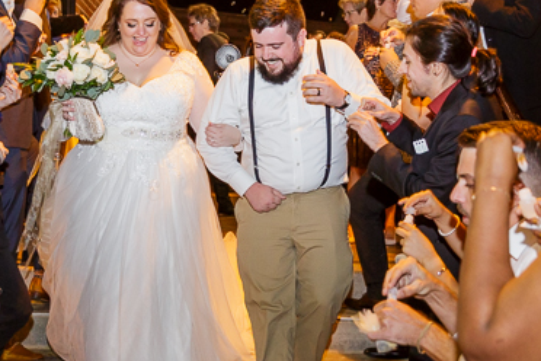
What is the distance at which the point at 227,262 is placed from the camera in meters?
4.13

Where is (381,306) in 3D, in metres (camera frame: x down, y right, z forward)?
(0.32, 0.28, 2.08)

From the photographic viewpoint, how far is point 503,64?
4.16 meters

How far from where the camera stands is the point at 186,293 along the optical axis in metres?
3.79

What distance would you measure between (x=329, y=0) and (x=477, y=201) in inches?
431

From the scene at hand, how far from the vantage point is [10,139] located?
155 inches

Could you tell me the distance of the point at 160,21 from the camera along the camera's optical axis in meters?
4.02

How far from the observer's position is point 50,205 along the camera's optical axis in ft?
13.2

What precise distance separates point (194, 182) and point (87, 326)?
2.83 feet

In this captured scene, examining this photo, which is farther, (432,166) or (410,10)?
(410,10)

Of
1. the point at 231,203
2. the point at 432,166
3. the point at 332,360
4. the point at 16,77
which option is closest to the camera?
the point at 432,166

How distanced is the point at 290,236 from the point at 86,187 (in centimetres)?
104

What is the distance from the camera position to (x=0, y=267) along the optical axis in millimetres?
3282

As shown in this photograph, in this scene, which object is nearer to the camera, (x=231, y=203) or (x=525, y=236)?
(x=525, y=236)

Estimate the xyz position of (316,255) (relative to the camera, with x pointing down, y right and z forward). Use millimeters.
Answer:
(331, 200, 3574)

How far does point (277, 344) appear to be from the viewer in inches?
138

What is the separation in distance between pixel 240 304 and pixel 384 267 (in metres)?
0.80

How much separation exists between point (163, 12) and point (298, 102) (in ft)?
3.02

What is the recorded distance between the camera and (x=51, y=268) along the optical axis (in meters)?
3.89

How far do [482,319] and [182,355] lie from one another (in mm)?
2399

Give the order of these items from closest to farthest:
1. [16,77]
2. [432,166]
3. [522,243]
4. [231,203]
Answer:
[522,243] → [432,166] → [16,77] → [231,203]

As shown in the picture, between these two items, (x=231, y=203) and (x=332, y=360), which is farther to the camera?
(x=231, y=203)

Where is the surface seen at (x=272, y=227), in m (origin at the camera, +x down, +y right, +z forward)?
(0.21, 0.01, 3.58)
